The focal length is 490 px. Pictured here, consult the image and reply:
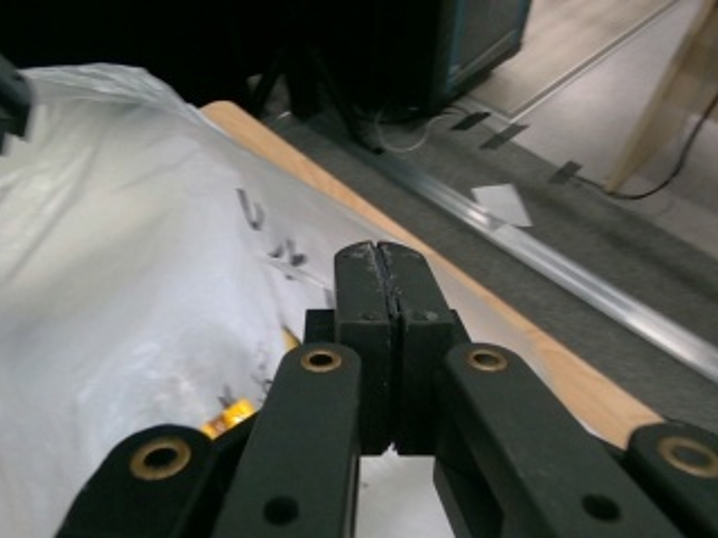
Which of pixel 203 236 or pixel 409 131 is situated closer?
pixel 203 236

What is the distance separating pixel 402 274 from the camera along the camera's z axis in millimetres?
97

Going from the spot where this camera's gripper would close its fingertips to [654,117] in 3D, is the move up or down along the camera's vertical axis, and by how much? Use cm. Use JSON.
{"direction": "up", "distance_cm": 44.3}

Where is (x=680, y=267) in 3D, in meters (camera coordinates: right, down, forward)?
(0.915, -0.003, 1.401)

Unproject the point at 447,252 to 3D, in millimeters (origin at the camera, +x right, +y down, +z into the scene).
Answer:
(264, -50, 1466)

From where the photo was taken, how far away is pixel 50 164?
559mm

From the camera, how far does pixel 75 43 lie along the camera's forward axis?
1119 mm

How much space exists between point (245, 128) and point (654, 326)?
3.760 ft

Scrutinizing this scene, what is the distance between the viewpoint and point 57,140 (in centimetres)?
56.4

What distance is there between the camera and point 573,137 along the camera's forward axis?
1.772m

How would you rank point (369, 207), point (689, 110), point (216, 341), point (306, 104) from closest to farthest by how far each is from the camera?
point (216, 341) < point (369, 207) < point (689, 110) < point (306, 104)

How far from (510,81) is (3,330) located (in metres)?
2.003

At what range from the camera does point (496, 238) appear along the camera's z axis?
1477 mm

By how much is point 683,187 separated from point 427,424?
1.866 m

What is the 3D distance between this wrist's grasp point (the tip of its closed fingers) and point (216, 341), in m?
0.390

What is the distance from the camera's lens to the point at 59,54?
3.630 feet

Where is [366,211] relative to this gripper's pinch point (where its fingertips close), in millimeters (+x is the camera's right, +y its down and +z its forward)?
(4, -79, 504)

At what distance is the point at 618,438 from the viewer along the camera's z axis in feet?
1.438

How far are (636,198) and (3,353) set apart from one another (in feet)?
5.541

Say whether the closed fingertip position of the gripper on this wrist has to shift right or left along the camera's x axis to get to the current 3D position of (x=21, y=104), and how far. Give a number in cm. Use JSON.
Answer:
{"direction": "left", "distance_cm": 12.7}

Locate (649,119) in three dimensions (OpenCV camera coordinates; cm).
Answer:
(84.1, -43.3, 142.6)

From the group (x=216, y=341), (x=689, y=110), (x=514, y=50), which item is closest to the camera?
(x=216, y=341)

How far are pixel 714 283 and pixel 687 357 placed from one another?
0.929 ft

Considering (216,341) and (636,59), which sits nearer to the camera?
(216,341)

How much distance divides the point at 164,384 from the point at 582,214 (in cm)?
143.0

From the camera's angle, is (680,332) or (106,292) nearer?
(106,292)

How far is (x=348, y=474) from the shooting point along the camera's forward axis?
54mm
